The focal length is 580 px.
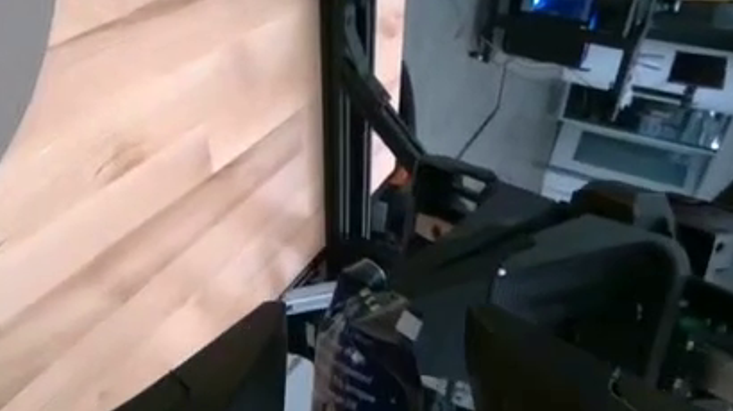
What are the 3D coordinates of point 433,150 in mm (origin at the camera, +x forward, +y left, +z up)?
(3738, -417, 344)

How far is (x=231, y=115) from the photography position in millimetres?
449

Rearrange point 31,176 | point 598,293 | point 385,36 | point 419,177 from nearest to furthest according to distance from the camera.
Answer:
point 598,293, point 419,177, point 31,176, point 385,36

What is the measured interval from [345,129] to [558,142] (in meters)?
4.762

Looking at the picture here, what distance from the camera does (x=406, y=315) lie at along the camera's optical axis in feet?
0.425

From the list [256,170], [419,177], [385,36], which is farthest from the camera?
[385,36]

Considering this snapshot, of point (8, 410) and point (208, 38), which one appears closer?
point (8, 410)

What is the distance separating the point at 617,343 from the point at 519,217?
4.2 cm

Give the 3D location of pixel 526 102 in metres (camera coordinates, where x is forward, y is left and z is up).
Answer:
(5.039, -1.342, 0.866)

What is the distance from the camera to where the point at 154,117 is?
1.228ft

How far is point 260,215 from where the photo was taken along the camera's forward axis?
53.2 cm

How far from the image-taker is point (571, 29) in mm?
3721

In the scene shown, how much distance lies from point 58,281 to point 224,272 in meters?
0.177

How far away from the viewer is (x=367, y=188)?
0.683 metres

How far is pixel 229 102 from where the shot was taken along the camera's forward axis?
1.451 feet

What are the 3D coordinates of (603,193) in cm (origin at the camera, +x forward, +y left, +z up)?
(18.5, -7.3, 0.3)

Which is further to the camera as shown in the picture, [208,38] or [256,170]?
[256,170]

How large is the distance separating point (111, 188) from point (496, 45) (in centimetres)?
388.0

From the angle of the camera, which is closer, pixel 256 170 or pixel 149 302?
pixel 149 302

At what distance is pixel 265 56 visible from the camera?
0.467m

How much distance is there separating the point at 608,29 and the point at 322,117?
3520mm

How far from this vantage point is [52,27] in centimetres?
29.0

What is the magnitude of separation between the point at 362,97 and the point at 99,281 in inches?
11.55
